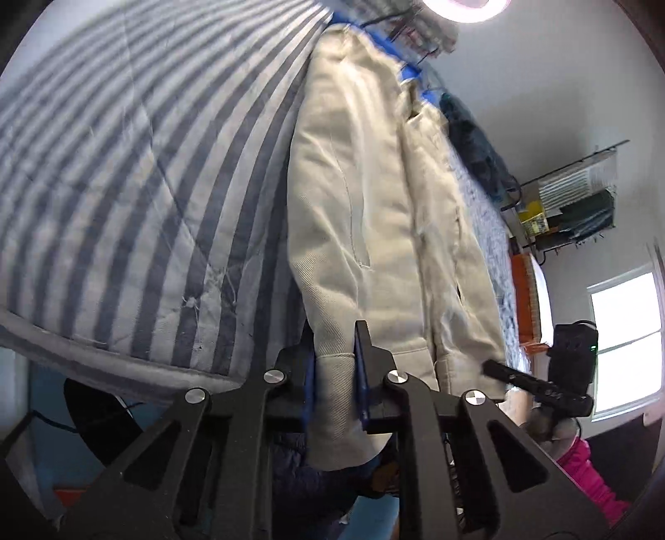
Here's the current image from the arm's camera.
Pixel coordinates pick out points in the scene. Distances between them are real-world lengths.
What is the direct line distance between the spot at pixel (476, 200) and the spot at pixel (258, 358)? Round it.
My estimate is 59 cm.

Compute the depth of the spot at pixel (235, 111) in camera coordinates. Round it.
It's about 17 cm away.

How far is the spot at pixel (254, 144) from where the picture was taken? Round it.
18 cm, roughly.

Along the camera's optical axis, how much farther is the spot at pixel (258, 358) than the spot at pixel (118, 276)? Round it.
The spot at pixel (258, 358) sits 4 cm further back.

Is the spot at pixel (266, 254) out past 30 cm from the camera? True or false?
false

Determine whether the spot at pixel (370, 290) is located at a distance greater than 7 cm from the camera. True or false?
true

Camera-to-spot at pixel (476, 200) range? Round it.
54 cm from the camera.

